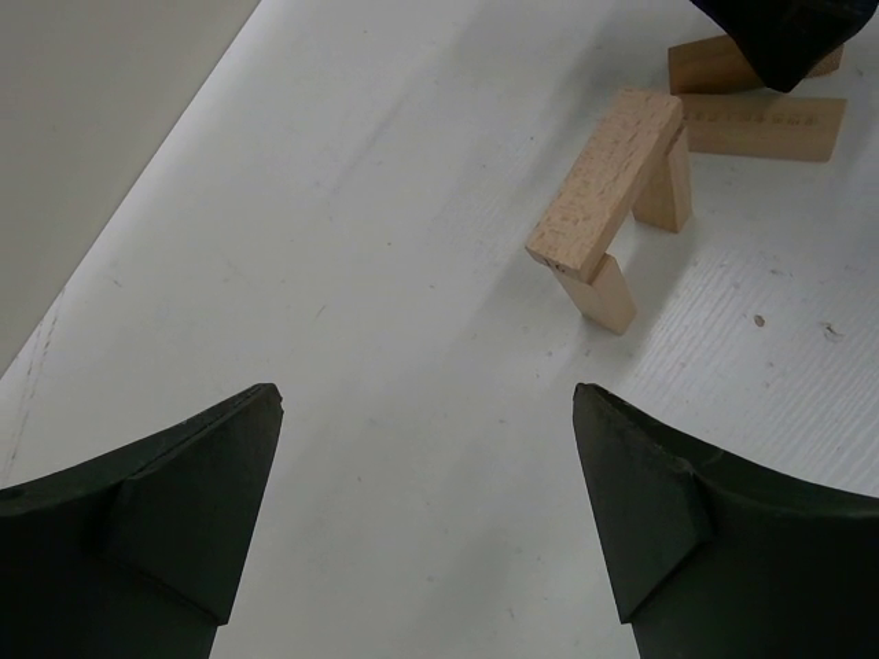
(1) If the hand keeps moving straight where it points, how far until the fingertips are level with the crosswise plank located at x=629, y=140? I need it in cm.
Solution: Approximately 10.0 cm
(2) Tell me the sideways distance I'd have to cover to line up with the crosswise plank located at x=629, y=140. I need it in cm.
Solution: 7.6 cm right
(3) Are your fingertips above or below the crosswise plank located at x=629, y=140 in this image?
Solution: Below
